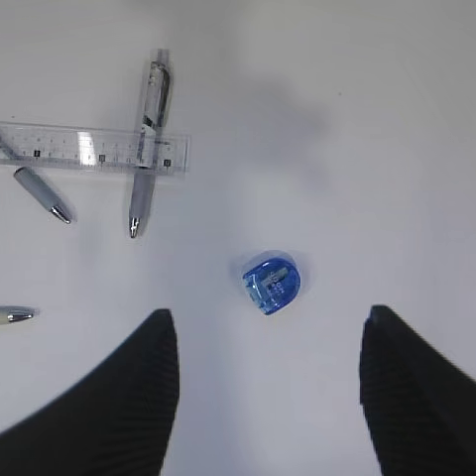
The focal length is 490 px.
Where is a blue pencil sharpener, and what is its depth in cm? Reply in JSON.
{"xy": [272, 283], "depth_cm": 36.2}
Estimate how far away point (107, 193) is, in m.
0.386
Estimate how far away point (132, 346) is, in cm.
9.6
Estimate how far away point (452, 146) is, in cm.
38.2
